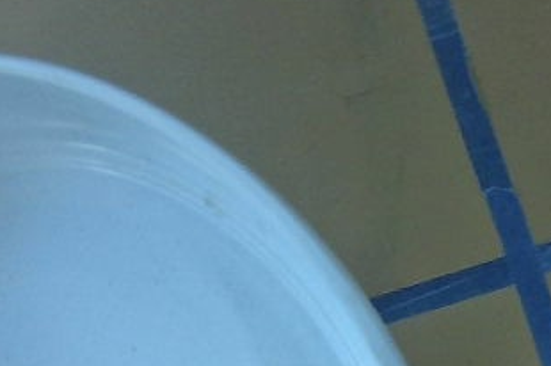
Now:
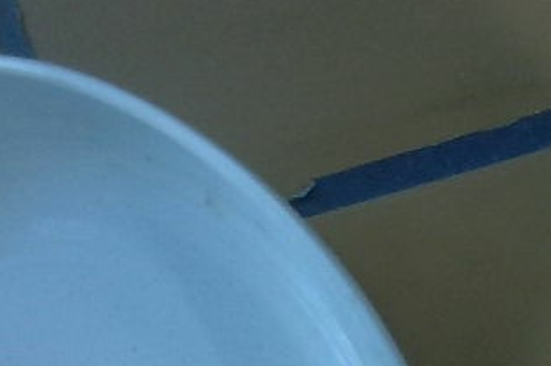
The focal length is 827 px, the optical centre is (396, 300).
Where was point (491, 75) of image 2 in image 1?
hidden
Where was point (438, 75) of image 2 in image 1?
hidden
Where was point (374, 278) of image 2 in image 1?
out of view
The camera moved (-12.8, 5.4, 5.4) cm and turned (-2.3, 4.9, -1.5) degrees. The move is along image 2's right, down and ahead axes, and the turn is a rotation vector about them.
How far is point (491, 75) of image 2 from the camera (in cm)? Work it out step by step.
In image 1: hidden, so can't triangulate
Depth: about 22.6 cm
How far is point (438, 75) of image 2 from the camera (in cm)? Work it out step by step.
In image 1: hidden, so can't triangulate
Depth: about 22.8 cm
